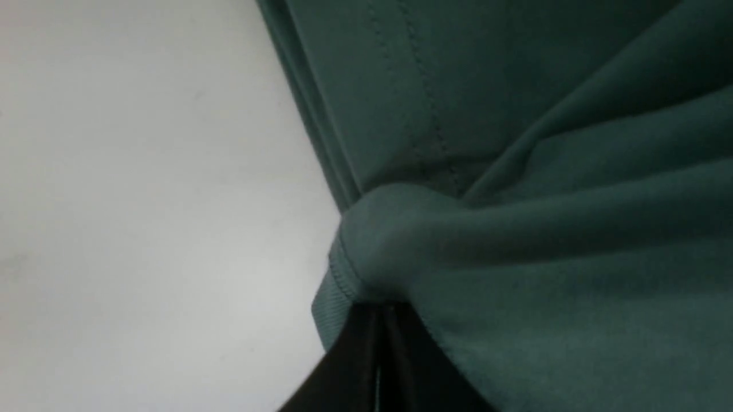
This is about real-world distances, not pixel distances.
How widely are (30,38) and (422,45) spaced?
10.2cm

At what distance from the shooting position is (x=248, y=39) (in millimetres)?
123

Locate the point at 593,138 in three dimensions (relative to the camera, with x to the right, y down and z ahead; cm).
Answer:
(5.0, -1.7, 11.5)

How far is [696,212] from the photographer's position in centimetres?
11.7

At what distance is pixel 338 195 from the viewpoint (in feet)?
0.443

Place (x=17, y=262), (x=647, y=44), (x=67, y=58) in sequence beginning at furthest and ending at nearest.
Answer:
(x=17, y=262), (x=67, y=58), (x=647, y=44)

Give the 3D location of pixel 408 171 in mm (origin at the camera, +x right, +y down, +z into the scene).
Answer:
(10, -10, 127)

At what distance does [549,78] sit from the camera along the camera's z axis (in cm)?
11.4

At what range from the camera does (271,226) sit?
0.142 metres

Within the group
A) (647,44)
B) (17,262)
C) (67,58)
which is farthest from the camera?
(17,262)

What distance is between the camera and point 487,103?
0.385ft

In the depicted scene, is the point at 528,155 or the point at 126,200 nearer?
the point at 528,155

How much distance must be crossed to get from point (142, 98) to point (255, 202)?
1.54 inches

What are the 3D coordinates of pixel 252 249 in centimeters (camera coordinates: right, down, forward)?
(-3.3, 1.1, 14.6)

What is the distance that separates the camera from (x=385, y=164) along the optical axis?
0.127 metres

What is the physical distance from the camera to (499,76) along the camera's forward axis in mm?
115

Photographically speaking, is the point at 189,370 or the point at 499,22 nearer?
the point at 499,22

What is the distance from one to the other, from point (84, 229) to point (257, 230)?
0.180 feet

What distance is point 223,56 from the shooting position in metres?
0.126

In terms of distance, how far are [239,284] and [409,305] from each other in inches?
2.33

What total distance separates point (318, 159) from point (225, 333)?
0.218ft

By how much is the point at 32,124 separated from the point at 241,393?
0.101 meters

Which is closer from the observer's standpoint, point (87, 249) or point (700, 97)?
point (700, 97)
